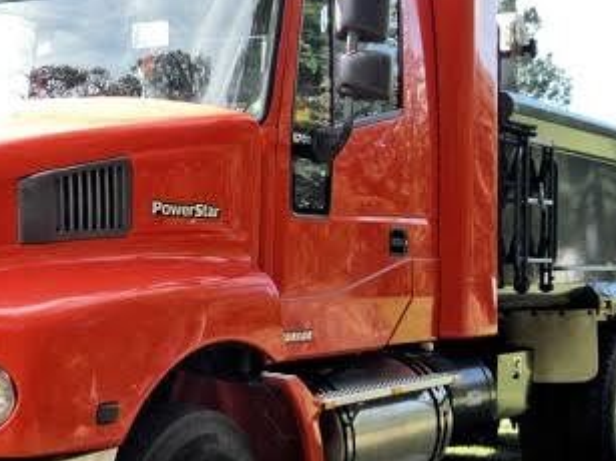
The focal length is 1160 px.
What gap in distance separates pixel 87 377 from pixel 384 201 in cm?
236

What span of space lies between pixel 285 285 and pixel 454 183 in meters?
1.56

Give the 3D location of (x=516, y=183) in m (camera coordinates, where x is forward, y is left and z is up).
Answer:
(6.90, -1.20, 0.27)

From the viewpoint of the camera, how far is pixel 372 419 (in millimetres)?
5238

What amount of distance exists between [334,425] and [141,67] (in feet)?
5.64

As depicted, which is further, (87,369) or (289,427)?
(289,427)

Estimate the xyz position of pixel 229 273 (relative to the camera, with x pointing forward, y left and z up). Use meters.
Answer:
(4.33, 0.29, -0.16)

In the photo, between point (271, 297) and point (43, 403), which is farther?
point (271, 297)

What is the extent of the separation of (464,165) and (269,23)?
5.63 feet

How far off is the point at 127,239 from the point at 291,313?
3.35 ft

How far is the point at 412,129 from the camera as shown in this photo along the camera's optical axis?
5762 mm

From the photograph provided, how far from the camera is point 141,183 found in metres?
4.08

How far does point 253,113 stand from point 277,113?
0.41 feet

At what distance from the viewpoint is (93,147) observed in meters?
3.90

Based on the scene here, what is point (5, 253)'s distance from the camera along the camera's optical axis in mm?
3622

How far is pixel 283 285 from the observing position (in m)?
4.77

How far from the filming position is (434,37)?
6053 mm

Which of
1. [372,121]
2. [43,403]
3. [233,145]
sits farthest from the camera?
[372,121]

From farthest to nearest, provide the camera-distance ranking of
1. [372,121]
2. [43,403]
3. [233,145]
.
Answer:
[372,121] > [233,145] > [43,403]

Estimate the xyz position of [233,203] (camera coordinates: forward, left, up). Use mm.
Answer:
(4485, 287, 105)

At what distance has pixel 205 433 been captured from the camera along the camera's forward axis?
402 cm

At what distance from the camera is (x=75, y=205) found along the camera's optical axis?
3835 mm
